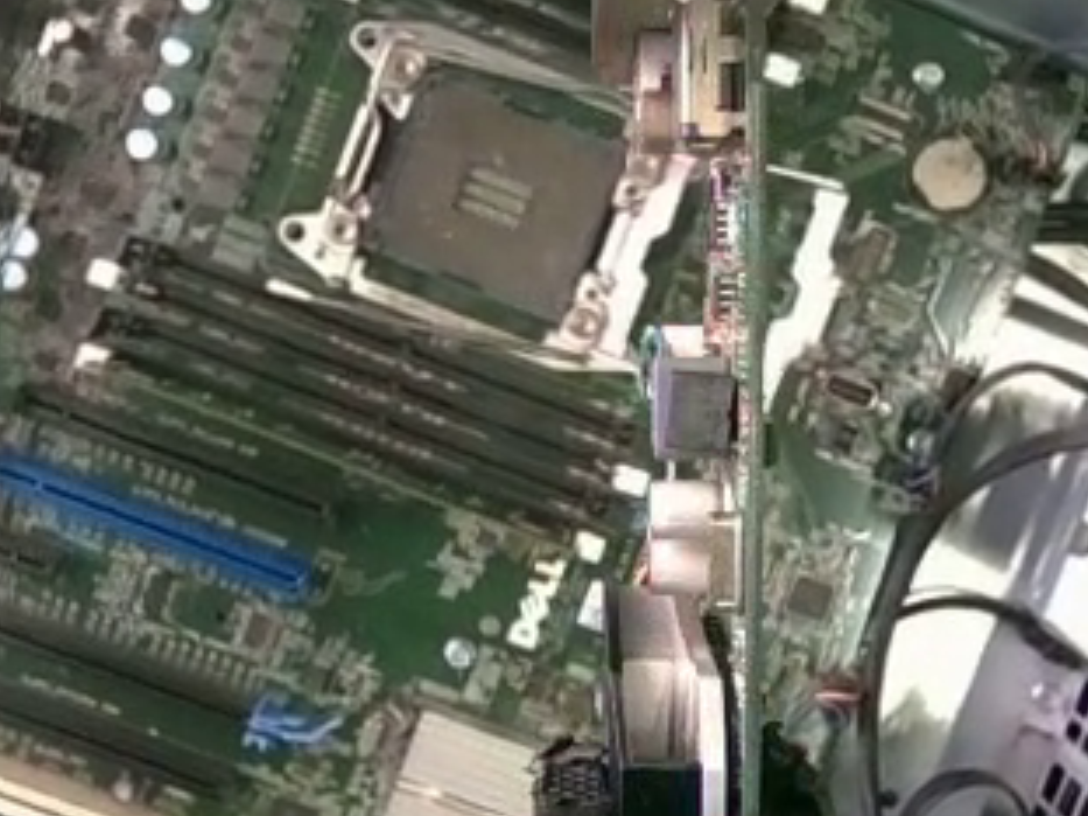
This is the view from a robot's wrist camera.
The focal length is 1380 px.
If this photo were mirrored left to right, would the part of the motherboard near [211, 145] end up on the right half?

yes

Scanning this image right to left, as in Arabic, would you reach the motherboard near [211, 145] before or after the centre?

after

